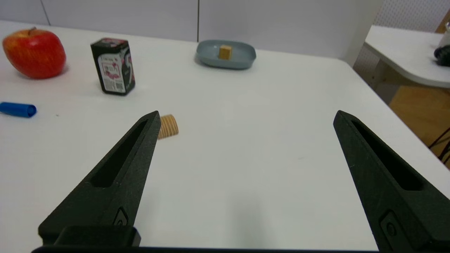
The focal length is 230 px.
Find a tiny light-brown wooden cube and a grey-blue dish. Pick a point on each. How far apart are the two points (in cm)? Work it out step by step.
Tiny light-brown wooden cube: pixel (225, 49), depth: about 51.6 cm
Grey-blue dish: pixel (208, 47), depth: about 55.8 cm
Difference across the image: about 4.7 cm
Depth difference = 55.8 - 51.6 = 4.2 cm
Distance = sqrt(difference across the image^2 + depth difference^2) = sqrt(4.7^2 + 4.2^2) = 6.3 cm
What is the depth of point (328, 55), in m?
0.620
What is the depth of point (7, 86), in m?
0.363
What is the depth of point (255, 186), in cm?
25.4
